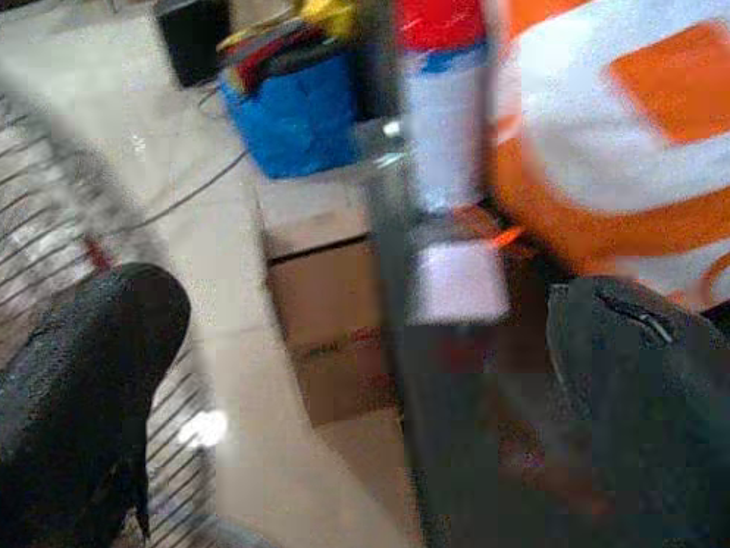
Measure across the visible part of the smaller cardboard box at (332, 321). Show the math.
True size ≈ 35.7 cm
Edges: (308, 219), (355, 416)
Size in pixels = √((355 - 308)² + (416 - 219)²) = 203 px
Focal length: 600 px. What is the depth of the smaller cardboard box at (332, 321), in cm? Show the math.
Depth = focal length · true size / size in pixels = 600 · 35.7 / 203 = 105.5 cm
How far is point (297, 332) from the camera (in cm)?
91.4
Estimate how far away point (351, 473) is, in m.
0.927
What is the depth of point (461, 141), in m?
0.450
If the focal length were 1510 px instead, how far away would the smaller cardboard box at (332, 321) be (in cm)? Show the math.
Depth = focal length · true size / size in pixels = 1510 · 35.7 / 203 = 265.6 cm
